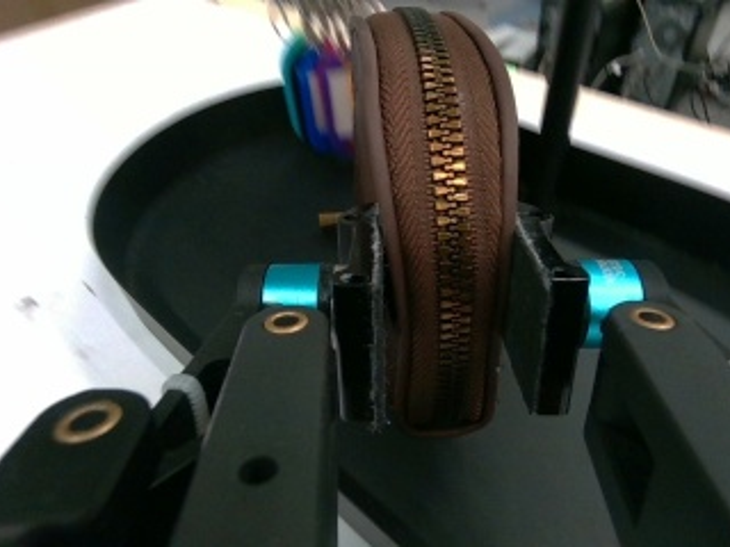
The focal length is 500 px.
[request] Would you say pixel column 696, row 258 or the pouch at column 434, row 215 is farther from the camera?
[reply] pixel column 696, row 258
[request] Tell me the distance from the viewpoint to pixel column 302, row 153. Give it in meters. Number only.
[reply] 0.255
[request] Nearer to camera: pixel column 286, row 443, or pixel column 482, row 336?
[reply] pixel column 286, row 443
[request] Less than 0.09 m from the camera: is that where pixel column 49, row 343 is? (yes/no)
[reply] no
